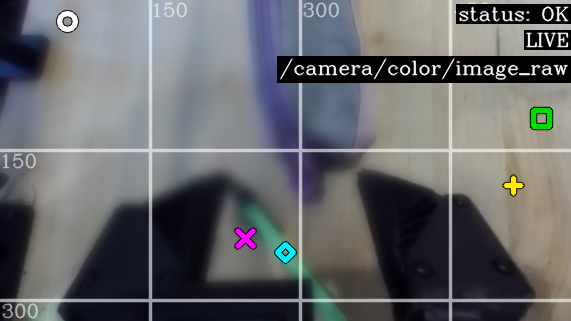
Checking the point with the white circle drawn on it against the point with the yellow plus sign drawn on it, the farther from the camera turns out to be the point with the white circle drawn on it.
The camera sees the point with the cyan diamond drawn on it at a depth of 23.2 centimeters.
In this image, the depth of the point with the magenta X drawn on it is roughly 24.8 centimeters.
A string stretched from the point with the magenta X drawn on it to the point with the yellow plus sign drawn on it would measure 18.9 centimeters.
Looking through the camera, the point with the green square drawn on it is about 22.0 centimeters away.
